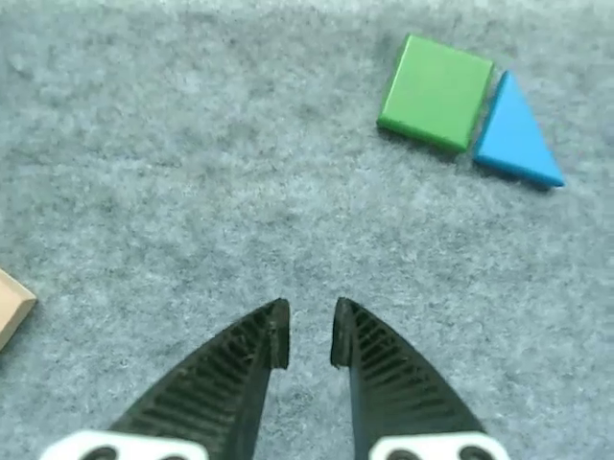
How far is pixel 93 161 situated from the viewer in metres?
0.173

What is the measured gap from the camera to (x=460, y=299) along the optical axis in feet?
0.547

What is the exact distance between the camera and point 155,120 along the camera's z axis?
0.571 feet

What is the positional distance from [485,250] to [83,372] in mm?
163

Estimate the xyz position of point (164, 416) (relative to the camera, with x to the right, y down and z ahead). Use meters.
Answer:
(-0.029, 0.035, 0.082)

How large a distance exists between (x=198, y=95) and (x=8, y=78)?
0.258 ft

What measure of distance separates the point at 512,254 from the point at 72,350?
175mm

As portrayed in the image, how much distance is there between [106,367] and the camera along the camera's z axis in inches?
6.62

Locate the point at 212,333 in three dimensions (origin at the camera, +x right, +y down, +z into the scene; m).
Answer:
(-0.042, 0.040, 0.170)

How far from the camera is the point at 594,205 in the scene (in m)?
0.169

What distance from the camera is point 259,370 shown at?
10.3 cm

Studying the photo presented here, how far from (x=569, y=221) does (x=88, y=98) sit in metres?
0.196

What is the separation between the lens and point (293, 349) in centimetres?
16.8

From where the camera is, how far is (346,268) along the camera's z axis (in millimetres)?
169

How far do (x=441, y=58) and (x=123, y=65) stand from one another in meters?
0.127

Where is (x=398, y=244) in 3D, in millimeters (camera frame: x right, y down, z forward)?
(31, 6, 169)

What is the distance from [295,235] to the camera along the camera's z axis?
0.170m

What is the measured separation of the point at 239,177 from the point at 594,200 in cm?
13.9
